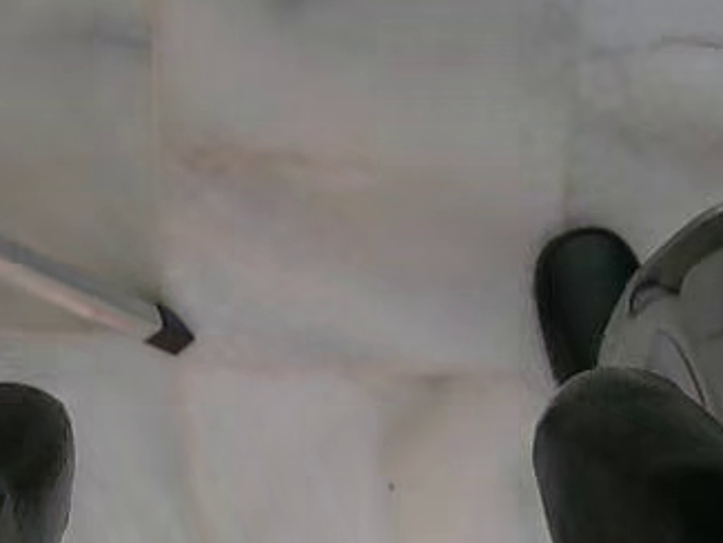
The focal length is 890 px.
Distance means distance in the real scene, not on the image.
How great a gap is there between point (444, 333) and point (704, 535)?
54.9cm

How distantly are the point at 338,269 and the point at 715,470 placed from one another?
542 mm

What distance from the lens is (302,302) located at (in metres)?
0.622

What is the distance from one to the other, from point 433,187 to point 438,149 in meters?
0.024

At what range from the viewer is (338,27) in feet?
1.956

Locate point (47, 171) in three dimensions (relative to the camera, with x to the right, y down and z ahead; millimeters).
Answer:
(-221, -71, 620)

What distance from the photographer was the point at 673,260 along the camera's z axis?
308mm

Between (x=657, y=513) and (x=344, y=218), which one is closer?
(x=657, y=513)

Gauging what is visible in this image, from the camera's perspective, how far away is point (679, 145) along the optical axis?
1.954ft

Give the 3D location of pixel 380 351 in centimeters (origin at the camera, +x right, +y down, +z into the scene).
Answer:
(1.3, 5.6, 62.3)

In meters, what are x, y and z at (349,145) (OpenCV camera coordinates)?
(-0.009, -0.082, 0.606)

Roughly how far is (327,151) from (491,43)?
0.121 metres

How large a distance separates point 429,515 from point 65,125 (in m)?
0.377

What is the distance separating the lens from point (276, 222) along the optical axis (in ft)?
2.021

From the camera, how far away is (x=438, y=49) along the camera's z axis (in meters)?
0.595

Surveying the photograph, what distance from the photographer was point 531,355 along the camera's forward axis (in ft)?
2.023

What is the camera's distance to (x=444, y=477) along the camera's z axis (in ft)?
2.080

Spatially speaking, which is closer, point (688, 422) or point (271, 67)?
point (688, 422)

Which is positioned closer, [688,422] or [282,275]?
[688,422]

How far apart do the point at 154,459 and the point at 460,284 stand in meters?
0.257

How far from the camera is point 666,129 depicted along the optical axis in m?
0.595
